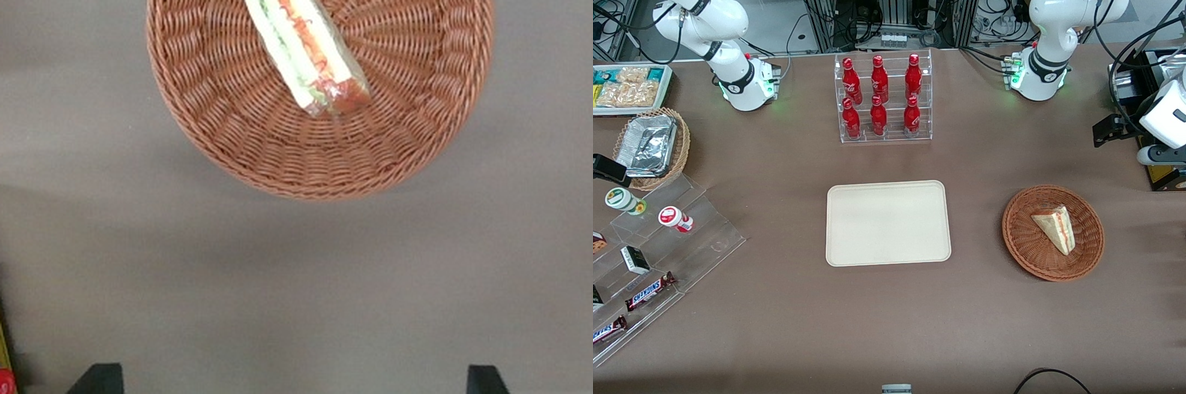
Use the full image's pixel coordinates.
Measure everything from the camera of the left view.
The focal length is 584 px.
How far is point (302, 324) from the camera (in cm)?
64.0
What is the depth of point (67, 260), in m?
0.618
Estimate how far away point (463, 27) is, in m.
0.503
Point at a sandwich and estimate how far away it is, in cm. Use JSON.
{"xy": [307, 38], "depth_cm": 44.6}
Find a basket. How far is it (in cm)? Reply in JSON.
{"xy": [204, 90], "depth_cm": 53.7}
